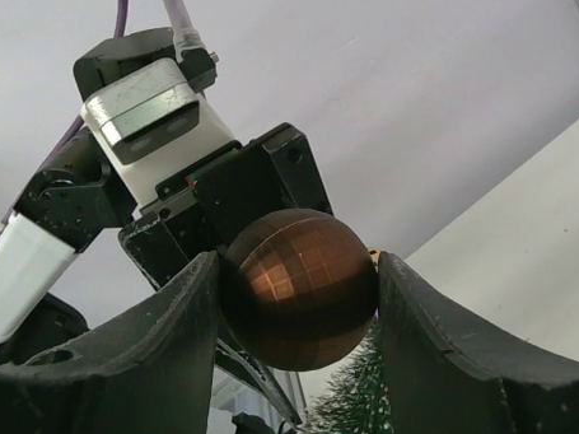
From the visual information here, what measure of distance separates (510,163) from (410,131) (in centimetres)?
19.9

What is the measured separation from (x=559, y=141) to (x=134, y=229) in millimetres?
763

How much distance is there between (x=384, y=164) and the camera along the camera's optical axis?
0.82 metres

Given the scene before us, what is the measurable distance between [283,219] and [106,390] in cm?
9.0

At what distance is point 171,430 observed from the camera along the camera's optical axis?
84 millimetres

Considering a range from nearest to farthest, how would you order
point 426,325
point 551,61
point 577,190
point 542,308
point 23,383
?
point 23,383, point 426,325, point 542,308, point 577,190, point 551,61

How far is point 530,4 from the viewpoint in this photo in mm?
738

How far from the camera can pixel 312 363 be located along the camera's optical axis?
0.14m

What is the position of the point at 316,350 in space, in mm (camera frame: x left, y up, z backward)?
(-7, -36, -135)

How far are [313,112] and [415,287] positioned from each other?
0.68 meters

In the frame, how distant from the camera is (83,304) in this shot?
85.9 cm

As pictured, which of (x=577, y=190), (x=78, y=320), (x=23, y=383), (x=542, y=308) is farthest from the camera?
(x=577, y=190)

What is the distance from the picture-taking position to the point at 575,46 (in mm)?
775

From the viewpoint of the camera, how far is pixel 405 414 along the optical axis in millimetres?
101

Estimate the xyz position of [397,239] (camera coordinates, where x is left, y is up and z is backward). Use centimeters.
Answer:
(-19.2, -4.0, -87.8)

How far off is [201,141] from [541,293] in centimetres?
52.2

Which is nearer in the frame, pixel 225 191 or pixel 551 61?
pixel 225 191

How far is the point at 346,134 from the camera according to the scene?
0.79 metres

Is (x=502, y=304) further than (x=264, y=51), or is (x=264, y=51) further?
(x=264, y=51)

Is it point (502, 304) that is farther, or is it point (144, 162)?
point (502, 304)

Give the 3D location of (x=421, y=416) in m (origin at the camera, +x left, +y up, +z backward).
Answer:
(-0.023, -0.035, -0.087)

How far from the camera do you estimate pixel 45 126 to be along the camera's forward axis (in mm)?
718

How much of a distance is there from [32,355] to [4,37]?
1.411 feet
